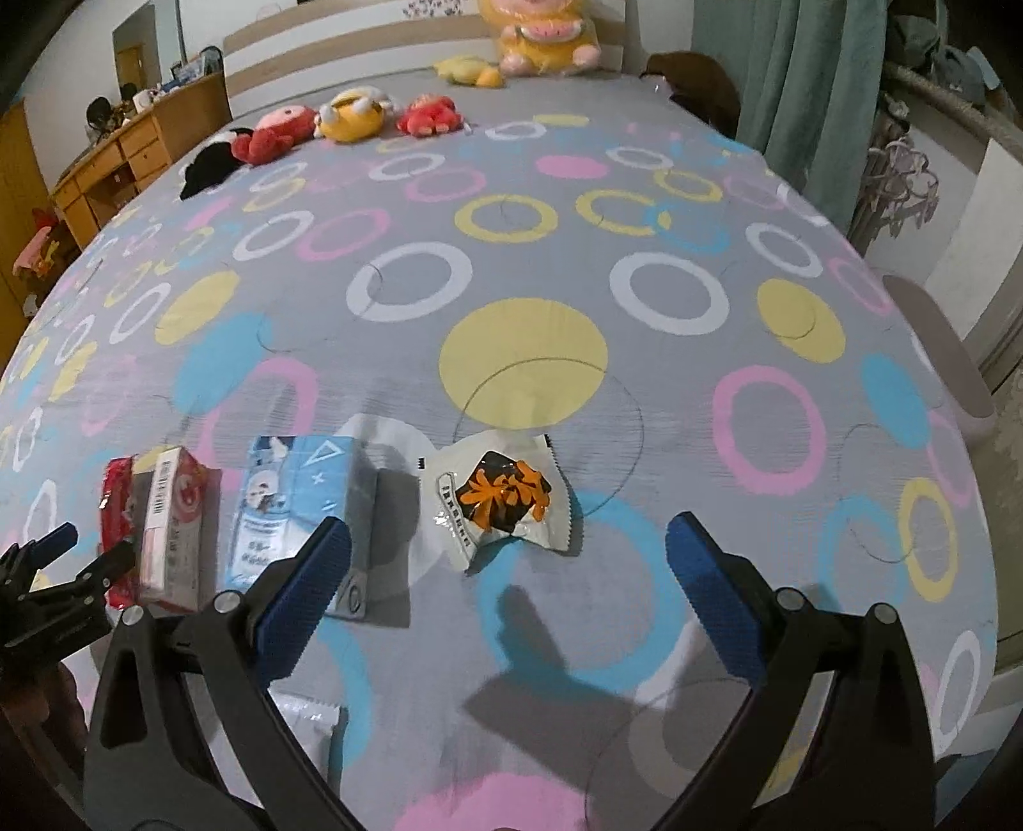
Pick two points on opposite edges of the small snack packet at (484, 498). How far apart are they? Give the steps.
True span ≈ 7.5 cm
Edges: (424, 510), (565, 484)
Span in the image = √((565 − 424)² + (510 − 484)²) = 143 px
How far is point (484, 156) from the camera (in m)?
0.473
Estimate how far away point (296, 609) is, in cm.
7.6
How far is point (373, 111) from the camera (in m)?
0.529
